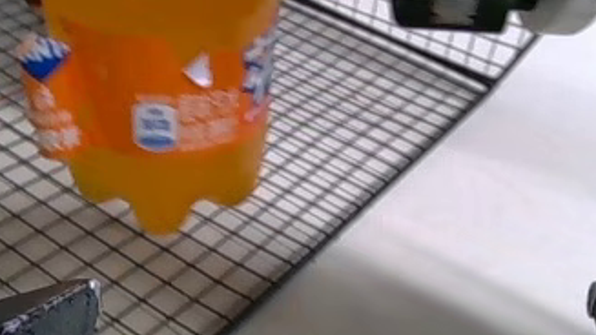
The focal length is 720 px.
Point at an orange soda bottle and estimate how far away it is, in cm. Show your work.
Location: (170, 44)
Opposite edges: (48, 20), (274, 20)
Size in pixels = 274 - 48 = 226 px
Actual size: about 6.1 cm
Depth = focal length * actual size / size in pixels = 720 * 6.1 / 226 = 19.4 cm
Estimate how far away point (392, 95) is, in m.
0.378
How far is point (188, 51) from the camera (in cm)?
19.2
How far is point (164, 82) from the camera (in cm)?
19.7
